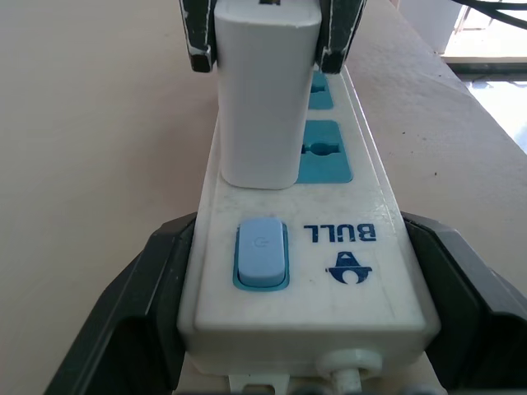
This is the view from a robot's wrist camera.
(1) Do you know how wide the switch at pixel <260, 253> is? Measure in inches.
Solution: Approximately 0.5 inches.
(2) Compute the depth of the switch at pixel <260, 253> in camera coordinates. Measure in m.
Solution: Depth: 0.078 meters.
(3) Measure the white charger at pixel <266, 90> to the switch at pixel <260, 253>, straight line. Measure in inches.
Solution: That's roughly 1.6 inches.
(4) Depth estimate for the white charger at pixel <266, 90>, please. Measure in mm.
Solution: It's about 79 millimeters away.
